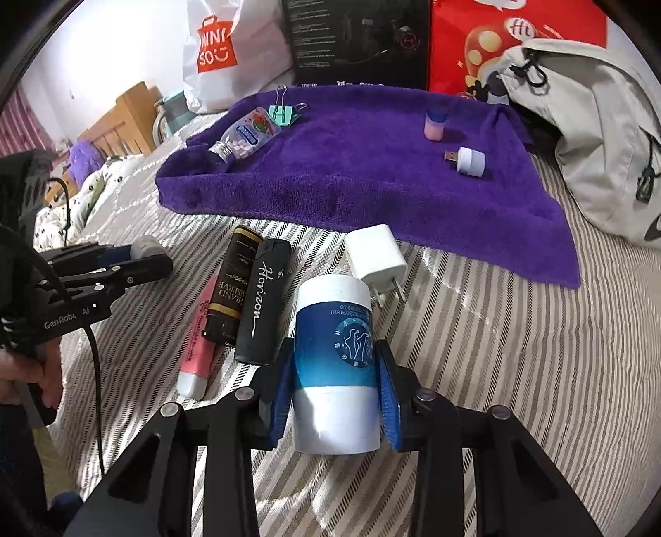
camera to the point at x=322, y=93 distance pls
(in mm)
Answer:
257 mm
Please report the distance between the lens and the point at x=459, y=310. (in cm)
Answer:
13.0 cm
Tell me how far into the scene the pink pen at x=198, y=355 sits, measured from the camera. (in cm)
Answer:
12.1 cm
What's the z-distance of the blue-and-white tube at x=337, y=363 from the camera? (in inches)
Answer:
3.4 in
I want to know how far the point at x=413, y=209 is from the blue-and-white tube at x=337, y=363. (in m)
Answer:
0.097 m
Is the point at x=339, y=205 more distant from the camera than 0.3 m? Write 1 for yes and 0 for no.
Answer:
0
